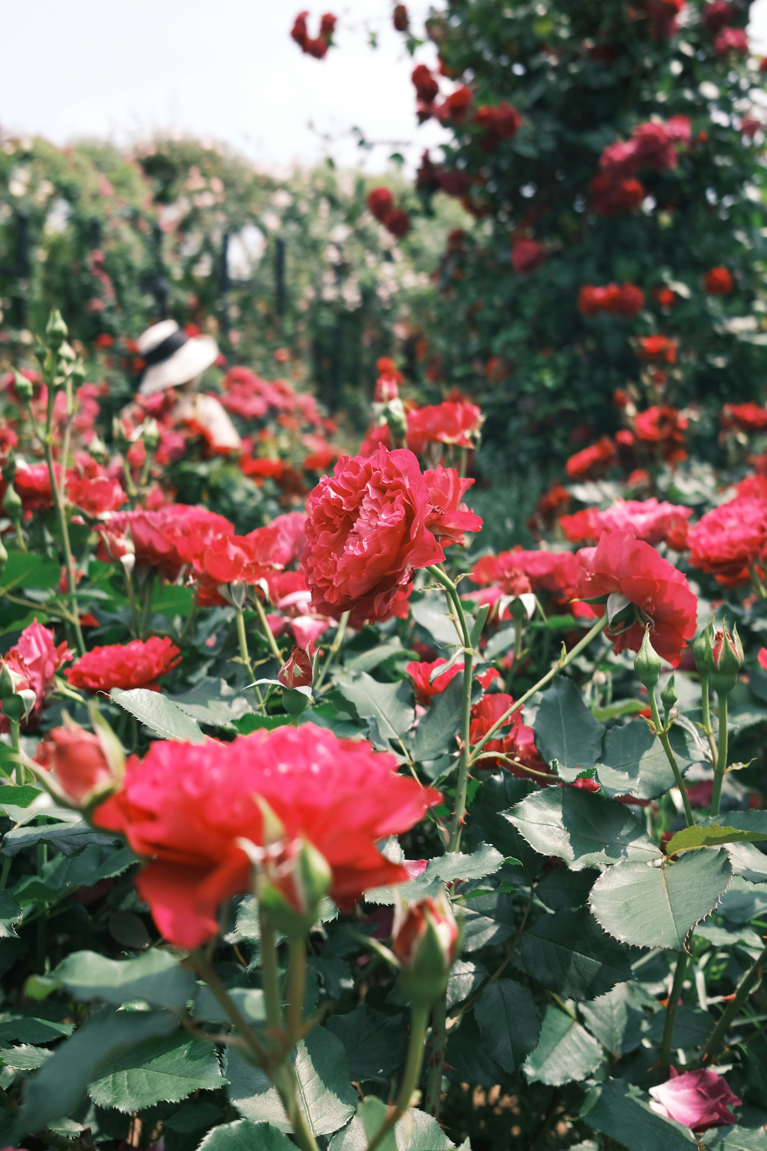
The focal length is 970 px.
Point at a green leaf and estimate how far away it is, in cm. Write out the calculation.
Location: (84, 1062)
Edges: (14, 1140), (153, 1012)
Size in the image = √((153 − 14)² + (1140 − 1012)²) = 189 px
Real size ≈ 5.3 cm
Depth = focal length × real size / size in the image = 970 × 5.3 / 189 = 27.2 cm
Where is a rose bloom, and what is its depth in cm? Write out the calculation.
Location: (226, 810)
Edges: (98, 824), (436, 793)
Size in the image = √((436 − 98)² + (824 − 793)²) = 339 px
Real size ≈ 9.6 cm
Depth = focal length × real size / size in the image = 970 × 9.6 / 339 = 27.5 cm
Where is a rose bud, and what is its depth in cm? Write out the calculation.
Location: (424, 946)
Edges: (423, 1006), (426, 899)
Size in the image = √((426 − 423)² + (1006 − 899)²) = 107 px
Real size ≈ 3.2 cm
Depth = focal length × real size / size in the image = 970 × 3.2 / 107 = 29.0 cm
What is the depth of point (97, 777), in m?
0.280
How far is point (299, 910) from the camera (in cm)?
26.1
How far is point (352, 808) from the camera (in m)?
0.269
